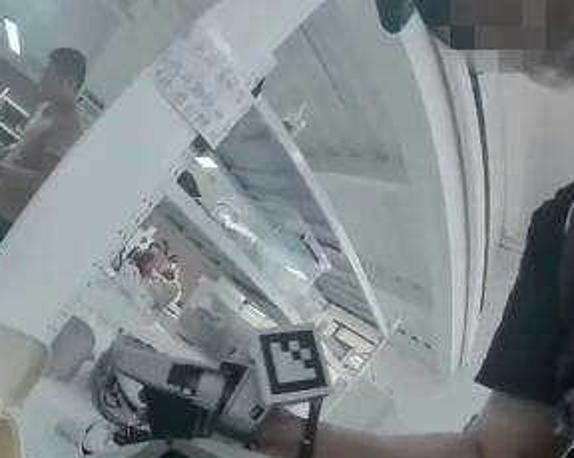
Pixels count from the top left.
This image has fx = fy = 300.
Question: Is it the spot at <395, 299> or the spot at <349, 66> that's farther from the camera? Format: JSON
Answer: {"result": "spot at <395, 299>"}

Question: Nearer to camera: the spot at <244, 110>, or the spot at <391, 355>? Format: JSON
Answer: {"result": "spot at <244, 110>"}

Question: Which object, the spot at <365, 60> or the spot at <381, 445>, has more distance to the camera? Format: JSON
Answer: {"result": "spot at <365, 60>"}

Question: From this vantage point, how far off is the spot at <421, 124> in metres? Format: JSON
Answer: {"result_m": 1.72}

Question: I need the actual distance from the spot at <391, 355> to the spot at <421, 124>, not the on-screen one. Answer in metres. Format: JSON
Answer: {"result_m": 3.80}

